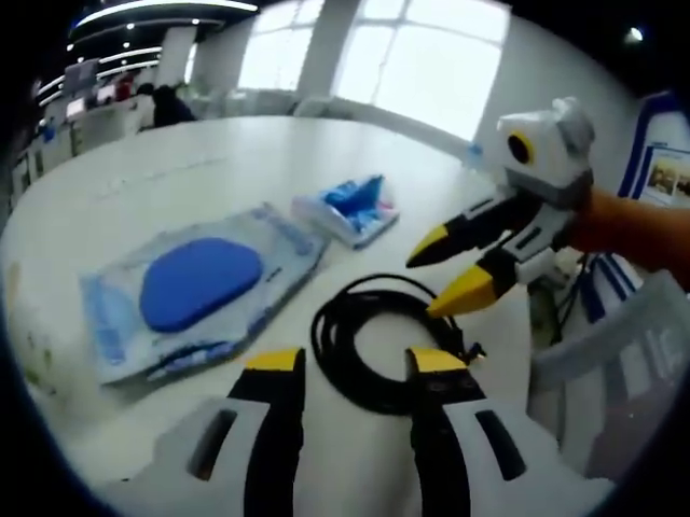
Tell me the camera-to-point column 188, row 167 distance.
Looks like 12.4 inches.
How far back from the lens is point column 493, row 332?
It's 7.6 inches away.
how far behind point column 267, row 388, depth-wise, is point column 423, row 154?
37.6 inches more distance.
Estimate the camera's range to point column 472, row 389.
Roughly 2.8 inches.
